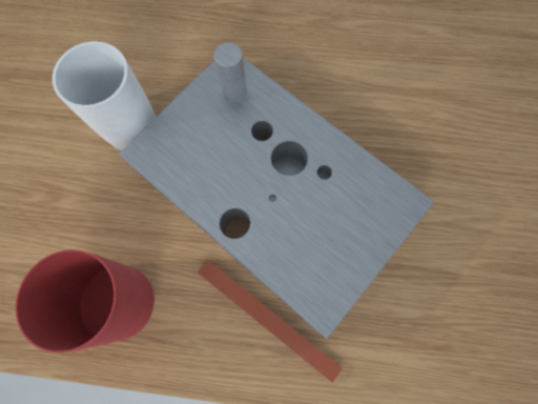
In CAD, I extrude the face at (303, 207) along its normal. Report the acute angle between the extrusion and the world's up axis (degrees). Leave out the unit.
0
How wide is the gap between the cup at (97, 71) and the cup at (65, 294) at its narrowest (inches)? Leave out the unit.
3.9
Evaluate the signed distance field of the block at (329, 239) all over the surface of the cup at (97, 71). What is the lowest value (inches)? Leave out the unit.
0.2
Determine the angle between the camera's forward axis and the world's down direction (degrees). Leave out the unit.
15
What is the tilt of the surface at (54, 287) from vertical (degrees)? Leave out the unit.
1
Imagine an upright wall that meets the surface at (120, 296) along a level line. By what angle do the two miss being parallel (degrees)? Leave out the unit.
1
